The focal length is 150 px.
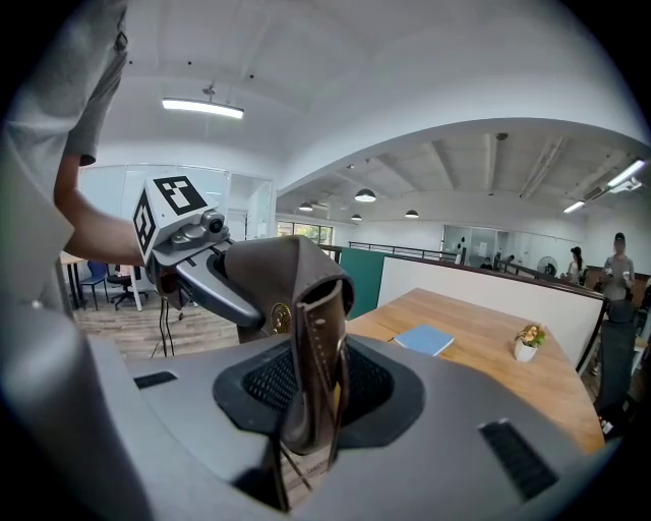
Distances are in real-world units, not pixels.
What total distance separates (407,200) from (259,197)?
19.695 feet

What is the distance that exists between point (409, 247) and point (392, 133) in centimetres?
601.1

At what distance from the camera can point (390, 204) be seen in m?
6.654

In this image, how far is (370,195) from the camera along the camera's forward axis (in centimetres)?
353.0

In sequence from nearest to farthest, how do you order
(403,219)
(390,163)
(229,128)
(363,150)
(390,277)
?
(390,277) < (363,150) < (229,128) < (390,163) < (403,219)

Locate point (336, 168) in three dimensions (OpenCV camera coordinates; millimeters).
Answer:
(147, -1354, 2152)

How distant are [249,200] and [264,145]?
4.587 ft

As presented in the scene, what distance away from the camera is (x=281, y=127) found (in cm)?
288.0

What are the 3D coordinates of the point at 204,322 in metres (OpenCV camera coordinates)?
(-1.552, 0.833, 1.569)

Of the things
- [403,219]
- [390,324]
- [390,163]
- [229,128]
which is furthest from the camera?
[403,219]

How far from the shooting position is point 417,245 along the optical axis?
20.256 ft

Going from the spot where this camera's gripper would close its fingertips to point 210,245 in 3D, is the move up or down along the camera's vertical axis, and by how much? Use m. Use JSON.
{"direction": "up", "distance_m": 0.067}

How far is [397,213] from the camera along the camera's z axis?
652.9 cm

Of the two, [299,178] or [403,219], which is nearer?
[299,178]

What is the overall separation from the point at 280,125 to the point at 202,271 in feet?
13.598

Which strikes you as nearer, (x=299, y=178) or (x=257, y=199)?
(x=299, y=178)

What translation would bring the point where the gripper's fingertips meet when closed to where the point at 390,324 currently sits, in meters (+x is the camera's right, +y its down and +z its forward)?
(0.288, 0.245, 0.513)

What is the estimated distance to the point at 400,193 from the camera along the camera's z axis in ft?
20.179

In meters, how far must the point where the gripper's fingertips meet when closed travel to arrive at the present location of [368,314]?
0.667

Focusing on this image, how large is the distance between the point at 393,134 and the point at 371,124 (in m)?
0.404

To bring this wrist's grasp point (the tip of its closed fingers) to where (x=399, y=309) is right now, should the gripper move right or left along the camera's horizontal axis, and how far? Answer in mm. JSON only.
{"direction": "right", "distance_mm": 398}

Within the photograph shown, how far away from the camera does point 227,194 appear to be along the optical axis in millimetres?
2790

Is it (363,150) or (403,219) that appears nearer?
(363,150)

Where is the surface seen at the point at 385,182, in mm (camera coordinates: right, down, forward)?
(2305, -2934, 5495)

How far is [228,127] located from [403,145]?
11.549 feet

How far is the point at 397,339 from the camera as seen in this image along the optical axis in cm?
50.0

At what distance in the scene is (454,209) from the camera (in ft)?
16.368
